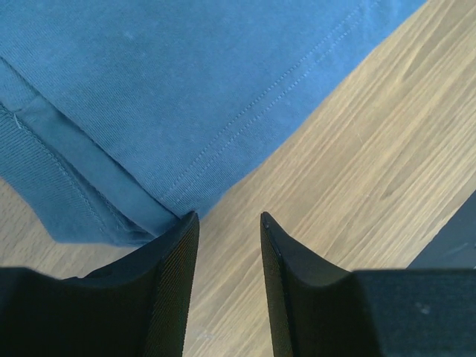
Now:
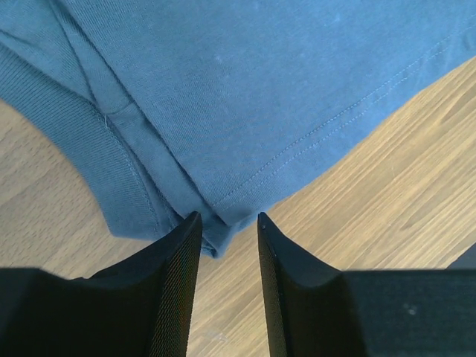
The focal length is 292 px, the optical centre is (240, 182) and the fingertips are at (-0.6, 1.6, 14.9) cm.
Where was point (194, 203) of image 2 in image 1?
[137, 197]
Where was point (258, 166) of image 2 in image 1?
[200, 147]
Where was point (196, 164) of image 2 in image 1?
[130, 155]
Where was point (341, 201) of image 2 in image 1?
[308, 176]
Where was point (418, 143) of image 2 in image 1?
[382, 104]
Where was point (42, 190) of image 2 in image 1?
out of view
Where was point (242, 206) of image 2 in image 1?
[194, 195]
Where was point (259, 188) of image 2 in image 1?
[207, 171]
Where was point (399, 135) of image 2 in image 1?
[359, 98]
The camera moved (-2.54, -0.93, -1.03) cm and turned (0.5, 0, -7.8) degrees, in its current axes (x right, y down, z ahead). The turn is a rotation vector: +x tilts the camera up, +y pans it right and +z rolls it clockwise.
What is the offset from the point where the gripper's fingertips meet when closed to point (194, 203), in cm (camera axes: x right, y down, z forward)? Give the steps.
Same point in image 1: (137, 197)
Lens distortion: small
Without the rotation = (137, 197) rotated by (-0.5, 0, 7.8) degrees = (136, 185)
Parallax in x = 136 - 194 = -58 px
Pixels from centre = 136 - 240 = -104 px
Depth = (focal length * move right - pixels from centre * move ahead) / parallax = (292 * (-2.54) - (-104) * (-1.03)) / (-58) = (-741.68 - 107.12) / (-58) = -848.8 / (-58) = 14.6 cm
Right of the camera = (x - centre x) * depth / focal length = (194 - 240) * 14.6 / 292 = -2.3 cm
Down from the camera = (y - centre y) * depth / focal length = (203 - 182) * 14.6 / 292 = 1.0 cm
From the fingertips = (right, down, depth) - fingertips = (-2.3, 1.0, 14.6) - (-0.6, 1.6, 14.9) = (-1.7, -0.6, -0.3) cm
Would the fingertips close on that exact spot? yes
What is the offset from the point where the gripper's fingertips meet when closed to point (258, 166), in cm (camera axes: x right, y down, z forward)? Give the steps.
Same point in image 1: (200, 147)
Lens distortion: small
Without the rotation = (200, 147) rotated by (-0.5, 0, 7.8) degrees = (205, 144)
Parallax in x = 205 - 258 = -53 px
Pixels from centre = 205 - 240 = -35 px
Depth = (focal length * move right - pixels from centre * move ahead) / parallax = (292 * (-2.54) - (-35) * (-1.03)) / (-53) = (-741.68 - 36.05) / (-53) = -777.73 / (-53) = 14.7 cm
Right of the camera = (x - centre x) * depth / focal length = (258 - 240) * 14.7 / 292 = 0.9 cm
Down from the camera = (y - centre y) * depth / focal length = (166 - 182) * 14.7 / 292 = -0.8 cm
From the fingertips = (right, down, depth) - fingertips = (0.9, -0.8, 14.7) - (-0.6, 1.6, 14.9) = (1.5, -2.4, -0.2) cm
Would the fingertips close on that exact spot? no
